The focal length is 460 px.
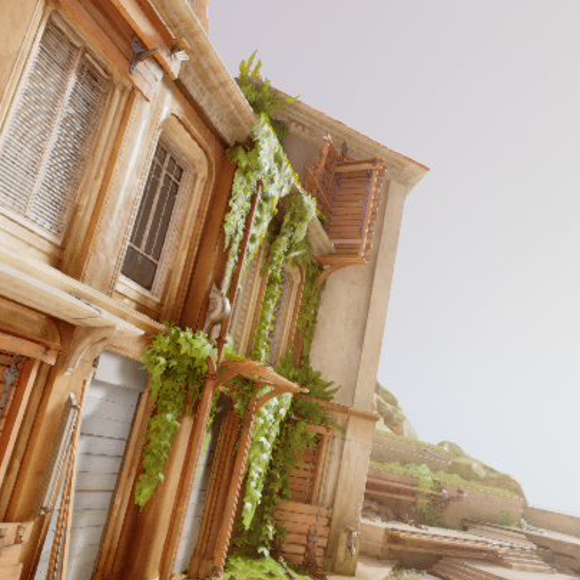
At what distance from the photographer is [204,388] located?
307 inches

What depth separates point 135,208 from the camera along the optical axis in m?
7.25

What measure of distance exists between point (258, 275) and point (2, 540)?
7571 mm

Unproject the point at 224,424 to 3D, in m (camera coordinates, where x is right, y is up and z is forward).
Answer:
(-1.49, -3.05, 9.93)

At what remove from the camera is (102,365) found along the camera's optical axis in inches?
259

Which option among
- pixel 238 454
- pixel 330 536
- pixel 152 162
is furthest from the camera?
pixel 330 536

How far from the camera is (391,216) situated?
1582 cm

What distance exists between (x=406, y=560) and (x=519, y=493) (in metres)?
14.6

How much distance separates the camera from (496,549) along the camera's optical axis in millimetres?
16954

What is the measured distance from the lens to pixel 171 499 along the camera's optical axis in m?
7.56

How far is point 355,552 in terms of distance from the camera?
479 inches

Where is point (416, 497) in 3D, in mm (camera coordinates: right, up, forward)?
(5339, -8916, 19134)

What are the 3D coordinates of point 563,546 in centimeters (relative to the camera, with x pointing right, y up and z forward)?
(1219, -1156, 2038)

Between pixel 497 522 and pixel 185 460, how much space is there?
19656 millimetres

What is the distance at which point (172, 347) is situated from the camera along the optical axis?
7.55m

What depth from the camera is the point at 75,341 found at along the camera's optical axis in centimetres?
586

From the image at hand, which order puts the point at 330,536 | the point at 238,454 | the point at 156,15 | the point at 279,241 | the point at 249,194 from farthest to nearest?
the point at 330,536, the point at 279,241, the point at 238,454, the point at 249,194, the point at 156,15

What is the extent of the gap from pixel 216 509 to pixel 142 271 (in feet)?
17.9

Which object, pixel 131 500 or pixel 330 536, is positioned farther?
pixel 330 536

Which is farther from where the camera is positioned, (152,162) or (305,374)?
(305,374)

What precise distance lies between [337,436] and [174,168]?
8637 millimetres

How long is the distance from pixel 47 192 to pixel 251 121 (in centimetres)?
438

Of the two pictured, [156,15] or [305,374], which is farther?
[305,374]
